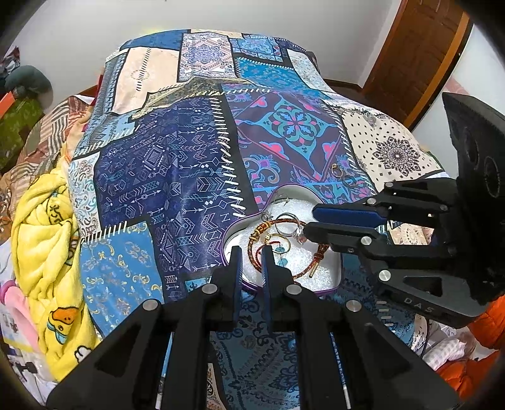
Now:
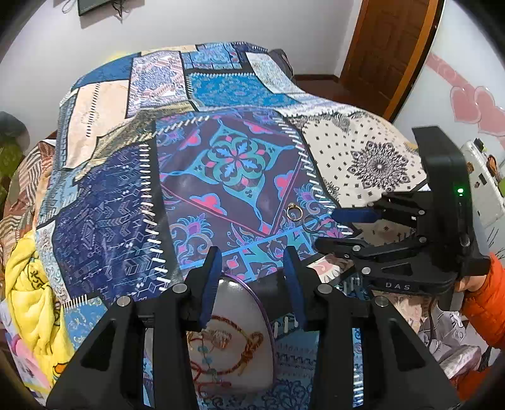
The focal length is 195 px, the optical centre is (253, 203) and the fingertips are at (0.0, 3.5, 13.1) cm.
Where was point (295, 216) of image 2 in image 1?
[337, 174]
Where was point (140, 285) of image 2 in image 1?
[209, 202]
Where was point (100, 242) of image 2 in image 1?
[169, 163]
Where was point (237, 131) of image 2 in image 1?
[294, 105]
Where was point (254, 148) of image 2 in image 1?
[308, 119]
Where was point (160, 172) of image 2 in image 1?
[235, 118]
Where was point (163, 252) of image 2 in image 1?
[237, 176]
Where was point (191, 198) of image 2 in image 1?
[260, 142]
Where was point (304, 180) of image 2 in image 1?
[342, 151]
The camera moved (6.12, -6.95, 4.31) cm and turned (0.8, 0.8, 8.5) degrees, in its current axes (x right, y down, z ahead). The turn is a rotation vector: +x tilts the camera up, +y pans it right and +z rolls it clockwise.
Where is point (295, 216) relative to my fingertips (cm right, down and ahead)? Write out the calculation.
Match in image 1: (337, 174)
Lens distortion: too large to triangulate
Depth ≈ 21.6 cm
Right of the camera ≈ 4.8 cm
Down from the camera ≈ 1.5 cm
From the fingertips = (right, down, depth) − fingertips = (4.8, 1.5, 21.6) − (0.0, 3.5, 13.1) = (4.8, -2.0, 8.5) cm
Between the fingers? no
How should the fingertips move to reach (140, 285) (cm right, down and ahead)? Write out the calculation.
Match in image 1: (209, 202)
Lens distortion: too large to triangulate
Depth ≈ 14.8 cm
Right of the camera ≈ -10.6 cm
Down from the camera ≈ 7.7 cm
From the fingertips = (right, down, depth) − fingertips = (-10.6, 7.7, 14.8) − (0.0, 3.5, 13.1) = (-10.6, 4.2, 1.7) cm
Between the fingers? no
